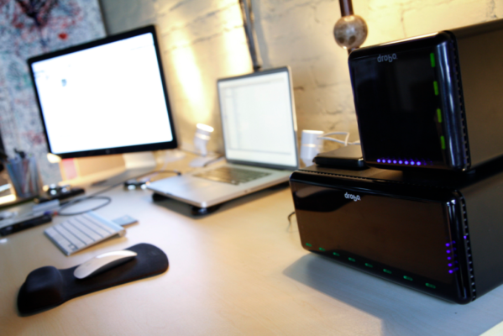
- From where this photo was taken, how far away is the laptop keyboard located at (232, 175)? Reply in plain English.
- 1.57 meters.
- Any idea how far the laptop keyboard located at (232, 175) is from the white keyboard located at (82, 232)? Reply in plain English.
- It's about 0.43 meters.
- The computer monitor and the white keyboard located at (82, 232): which is further from the camera? Reply in plain English.
- Probably the computer monitor.
- Estimate how far from the lens the surface at (500, 152) is. Reply in plain English.
- 0.93 meters.
